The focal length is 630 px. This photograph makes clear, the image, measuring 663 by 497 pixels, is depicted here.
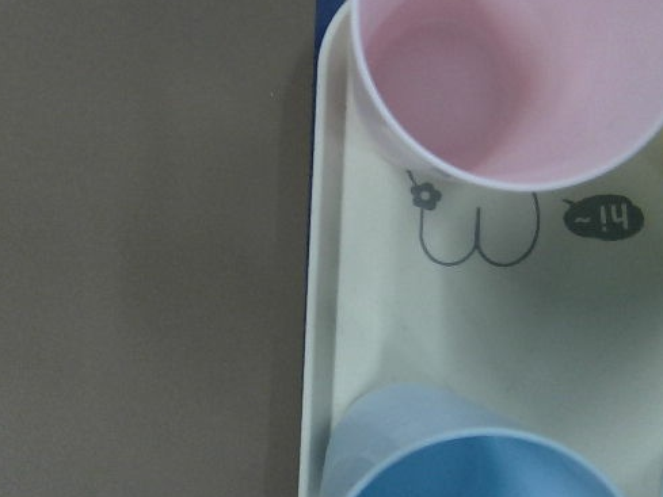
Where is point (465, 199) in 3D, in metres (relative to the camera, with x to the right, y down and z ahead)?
(0.047, -0.017, 0.224)

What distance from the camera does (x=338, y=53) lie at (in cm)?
21.3

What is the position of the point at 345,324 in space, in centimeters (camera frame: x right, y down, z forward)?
(0.5, 2.7, 22.1)

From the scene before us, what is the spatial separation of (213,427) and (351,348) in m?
0.056

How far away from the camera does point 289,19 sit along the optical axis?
0.219 m

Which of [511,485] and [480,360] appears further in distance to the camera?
[480,360]

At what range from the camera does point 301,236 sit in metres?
0.221

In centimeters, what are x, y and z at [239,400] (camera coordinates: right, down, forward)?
(-3.3, 5.4, 22.2)

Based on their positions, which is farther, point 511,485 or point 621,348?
point 621,348

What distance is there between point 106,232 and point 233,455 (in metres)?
0.091

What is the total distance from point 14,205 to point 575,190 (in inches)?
7.76

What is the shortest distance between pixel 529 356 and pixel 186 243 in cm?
12.7

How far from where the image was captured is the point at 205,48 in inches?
8.53

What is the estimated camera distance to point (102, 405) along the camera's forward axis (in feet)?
0.717

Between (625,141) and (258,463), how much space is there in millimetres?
157

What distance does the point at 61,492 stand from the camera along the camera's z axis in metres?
0.219

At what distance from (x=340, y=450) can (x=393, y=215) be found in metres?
0.080

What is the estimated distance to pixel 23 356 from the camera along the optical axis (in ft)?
0.708

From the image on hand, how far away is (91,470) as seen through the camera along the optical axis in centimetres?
21.9

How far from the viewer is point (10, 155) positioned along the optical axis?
213mm

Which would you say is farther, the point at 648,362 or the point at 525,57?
the point at 648,362
